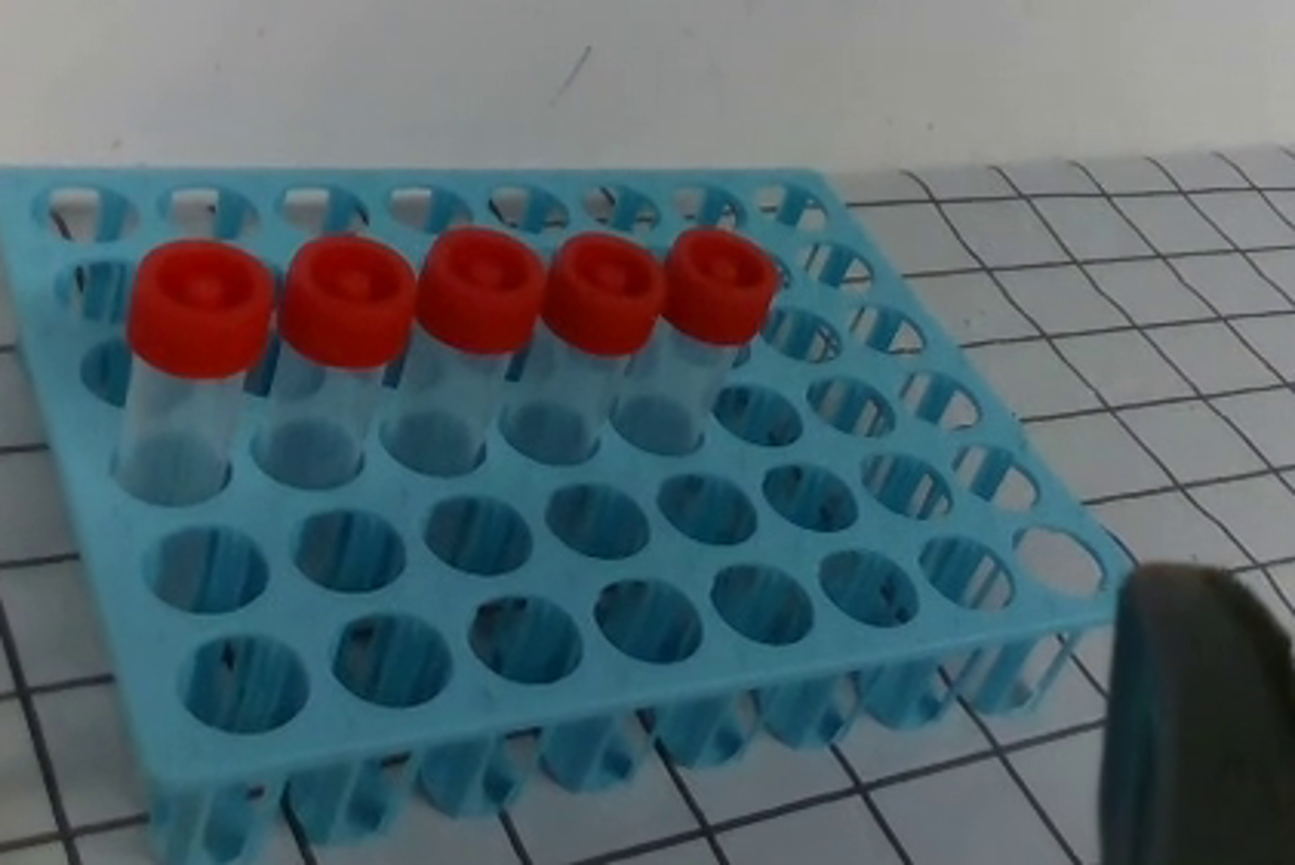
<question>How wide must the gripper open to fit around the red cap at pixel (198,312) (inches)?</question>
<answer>1 in</answer>
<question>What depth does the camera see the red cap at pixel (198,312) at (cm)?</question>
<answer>40 cm</answer>
